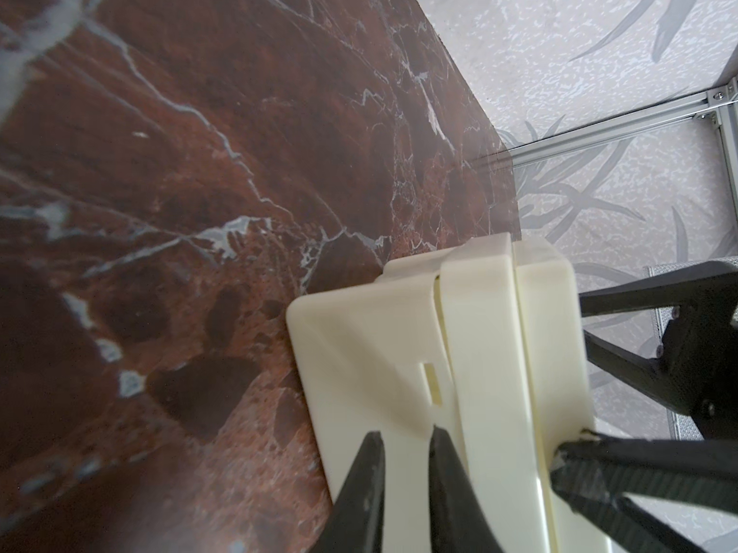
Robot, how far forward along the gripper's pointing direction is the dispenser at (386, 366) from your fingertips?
0.019 metres
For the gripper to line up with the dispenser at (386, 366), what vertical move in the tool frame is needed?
up by 0.011 metres
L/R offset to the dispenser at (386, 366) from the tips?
left by 0.007 metres
